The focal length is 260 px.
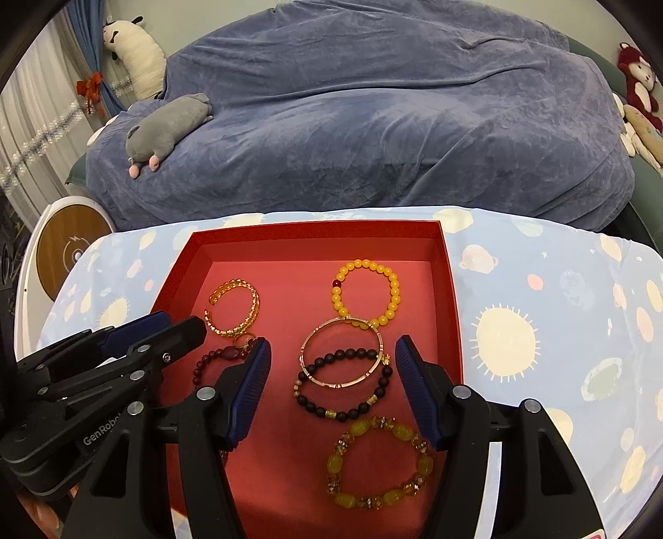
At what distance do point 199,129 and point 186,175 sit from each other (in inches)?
12.07

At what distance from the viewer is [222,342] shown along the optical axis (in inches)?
8.32

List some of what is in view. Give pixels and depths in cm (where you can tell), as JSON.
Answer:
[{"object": "rose-gold bangle", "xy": [308, 346]}, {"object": "yellow-green stone bracelet", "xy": [422, 464]}, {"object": "light blue patterned cloth", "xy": [539, 332], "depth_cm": 16.5}, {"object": "black bead bracelet", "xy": [332, 414]}, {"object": "red tray", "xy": [450, 290], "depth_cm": 15.6}, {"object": "yellow bead bracelet", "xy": [393, 290]}]

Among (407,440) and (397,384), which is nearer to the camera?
(407,440)

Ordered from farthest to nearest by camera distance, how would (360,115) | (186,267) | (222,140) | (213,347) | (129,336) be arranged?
1. (222,140)
2. (360,115)
3. (186,267)
4. (213,347)
5. (129,336)

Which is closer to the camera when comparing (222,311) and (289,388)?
(289,388)

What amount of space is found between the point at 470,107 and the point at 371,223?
2.490 feet

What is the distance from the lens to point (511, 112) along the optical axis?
20.09 inches

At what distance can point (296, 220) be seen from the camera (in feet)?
0.951

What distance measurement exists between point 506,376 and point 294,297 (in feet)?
0.624

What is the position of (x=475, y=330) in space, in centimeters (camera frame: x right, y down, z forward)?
(11.4, 4.1, 18.0)

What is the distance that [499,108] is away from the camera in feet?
1.789

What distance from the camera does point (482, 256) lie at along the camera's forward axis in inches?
8.62

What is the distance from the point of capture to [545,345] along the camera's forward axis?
0.157m

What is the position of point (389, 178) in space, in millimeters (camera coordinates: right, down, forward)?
(150, -269, 638)

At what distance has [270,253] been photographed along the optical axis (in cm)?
24.8

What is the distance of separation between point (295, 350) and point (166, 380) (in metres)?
0.134

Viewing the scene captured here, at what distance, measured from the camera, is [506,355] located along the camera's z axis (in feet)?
0.532
